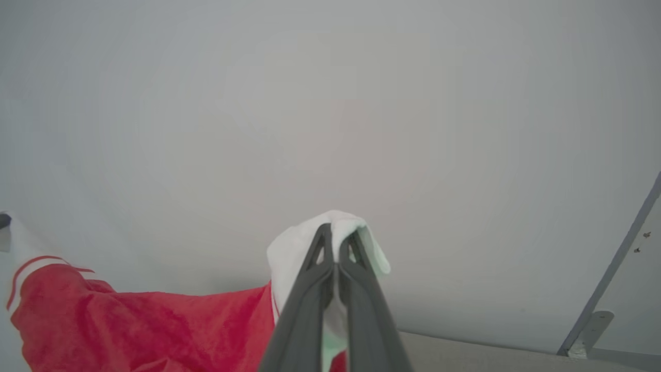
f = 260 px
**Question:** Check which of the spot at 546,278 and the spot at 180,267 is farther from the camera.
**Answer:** The spot at 180,267.

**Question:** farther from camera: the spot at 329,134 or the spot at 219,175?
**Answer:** The spot at 219,175.

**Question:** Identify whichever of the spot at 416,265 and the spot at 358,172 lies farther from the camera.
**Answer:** The spot at 416,265.

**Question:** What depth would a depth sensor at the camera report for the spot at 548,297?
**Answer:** 47.2 centimetres.

